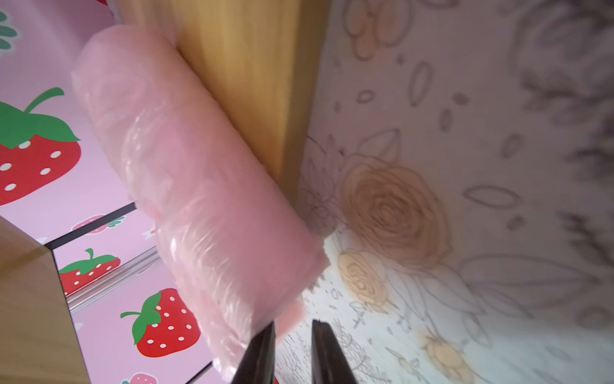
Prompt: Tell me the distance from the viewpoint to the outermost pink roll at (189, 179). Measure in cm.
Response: ~9.2 centimeters

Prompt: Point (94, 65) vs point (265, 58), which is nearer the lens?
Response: Point (265, 58)

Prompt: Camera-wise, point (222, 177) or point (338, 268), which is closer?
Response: Point (222, 177)

